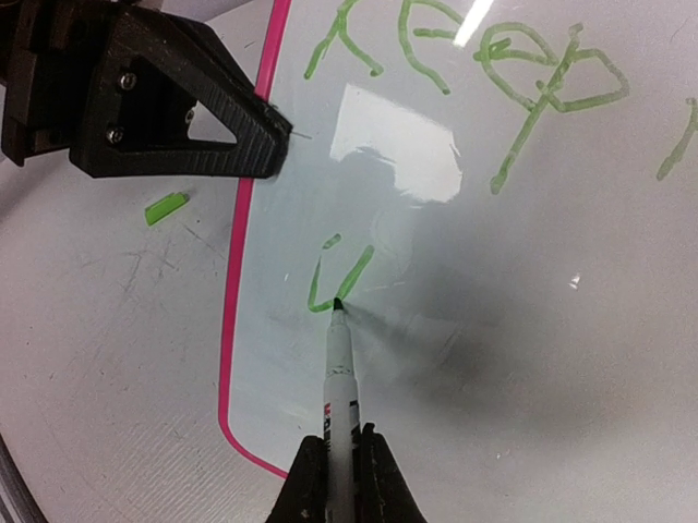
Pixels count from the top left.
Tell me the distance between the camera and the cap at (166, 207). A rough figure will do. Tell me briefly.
Looks like 31 centimeters.

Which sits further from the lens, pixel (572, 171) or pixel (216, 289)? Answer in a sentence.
Pixel (216, 289) is the farther one.

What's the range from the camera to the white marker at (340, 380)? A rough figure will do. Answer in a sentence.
I'd say 11 centimeters.

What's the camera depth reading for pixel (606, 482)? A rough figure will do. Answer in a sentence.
Pixel (606, 482) sits about 12 centimeters away.

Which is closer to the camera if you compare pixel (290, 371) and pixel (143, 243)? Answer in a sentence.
It looks like pixel (290, 371) is nearer.

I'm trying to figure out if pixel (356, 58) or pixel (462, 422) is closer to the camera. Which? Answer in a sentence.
Pixel (356, 58) is closest.

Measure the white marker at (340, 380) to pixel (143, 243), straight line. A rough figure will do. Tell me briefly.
Best guess: 27 centimeters.

